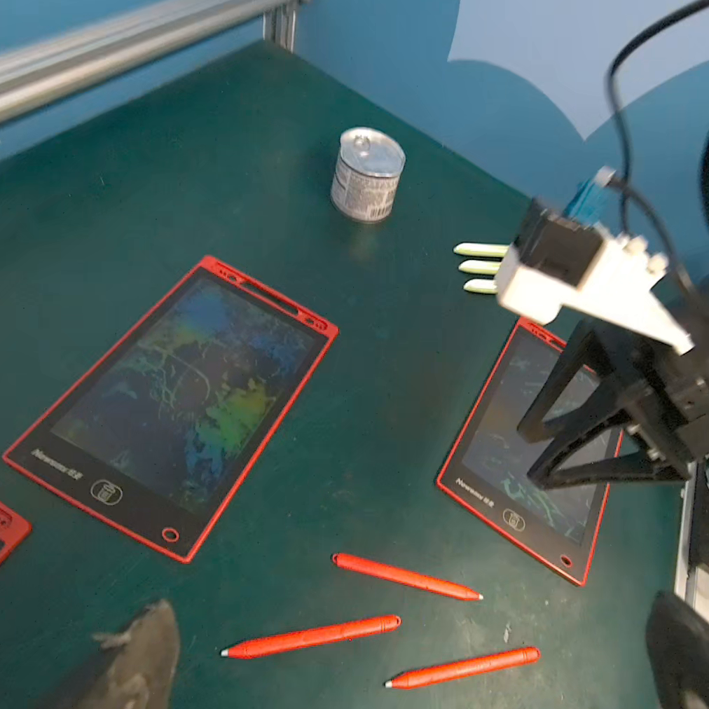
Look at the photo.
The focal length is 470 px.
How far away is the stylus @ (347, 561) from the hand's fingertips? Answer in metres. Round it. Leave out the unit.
0.27
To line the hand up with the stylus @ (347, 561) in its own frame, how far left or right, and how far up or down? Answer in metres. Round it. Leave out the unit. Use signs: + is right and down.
(-0.05, 0.20)
